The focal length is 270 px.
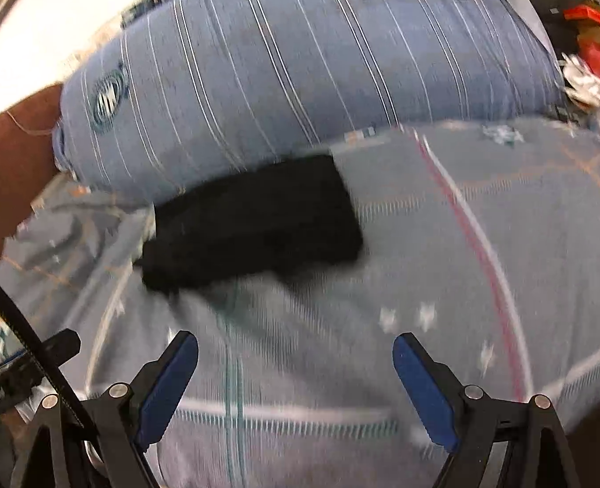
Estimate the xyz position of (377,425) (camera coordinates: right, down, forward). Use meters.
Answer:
(0.049, 0.112, 0.138)

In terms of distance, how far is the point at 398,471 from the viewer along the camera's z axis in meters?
0.115

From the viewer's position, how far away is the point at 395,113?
1.438 ft

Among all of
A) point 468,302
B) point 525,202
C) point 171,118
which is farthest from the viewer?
point 171,118

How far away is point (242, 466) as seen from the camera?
0.143m

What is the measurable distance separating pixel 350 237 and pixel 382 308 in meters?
0.061

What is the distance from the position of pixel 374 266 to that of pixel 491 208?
13.8cm

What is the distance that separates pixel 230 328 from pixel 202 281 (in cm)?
5.5

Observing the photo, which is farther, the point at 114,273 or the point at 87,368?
the point at 114,273

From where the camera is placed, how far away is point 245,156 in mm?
501

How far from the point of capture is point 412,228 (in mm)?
234

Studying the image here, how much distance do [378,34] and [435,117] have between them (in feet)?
0.612

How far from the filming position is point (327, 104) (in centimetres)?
44.2

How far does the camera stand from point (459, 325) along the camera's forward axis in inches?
6.40

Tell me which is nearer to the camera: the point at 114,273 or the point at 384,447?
the point at 384,447

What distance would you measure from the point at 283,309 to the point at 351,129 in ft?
1.248

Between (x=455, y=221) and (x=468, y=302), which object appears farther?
(x=455, y=221)

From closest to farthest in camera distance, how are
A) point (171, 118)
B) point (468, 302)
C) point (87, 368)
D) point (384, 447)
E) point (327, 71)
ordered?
point (384, 447) < point (468, 302) < point (87, 368) < point (327, 71) < point (171, 118)

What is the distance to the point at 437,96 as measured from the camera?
40.4cm

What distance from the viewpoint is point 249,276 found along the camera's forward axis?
24.6cm

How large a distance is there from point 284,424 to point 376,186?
0.830 ft

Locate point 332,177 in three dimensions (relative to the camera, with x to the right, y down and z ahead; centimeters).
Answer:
(3.2, -6.6, 26.3)

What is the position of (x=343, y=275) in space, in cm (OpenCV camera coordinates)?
(3.6, 2.5, 21.9)
